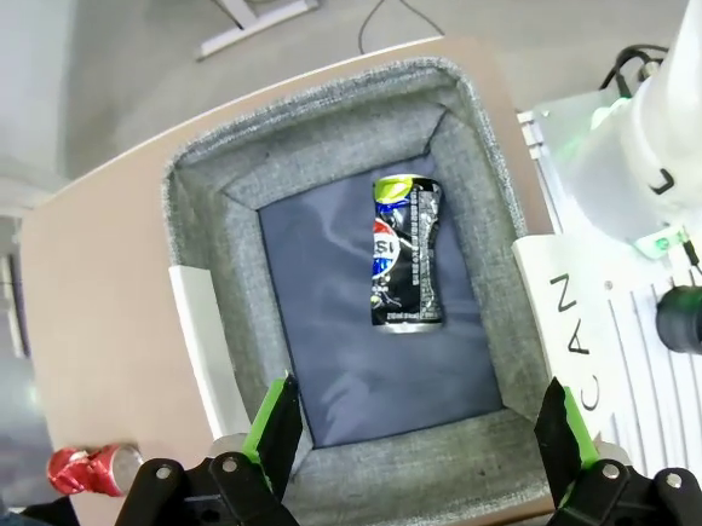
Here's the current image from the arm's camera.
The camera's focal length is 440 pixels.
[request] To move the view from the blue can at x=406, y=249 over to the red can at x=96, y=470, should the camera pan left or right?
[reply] left
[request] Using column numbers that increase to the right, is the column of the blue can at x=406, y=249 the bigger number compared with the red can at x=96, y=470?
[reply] yes
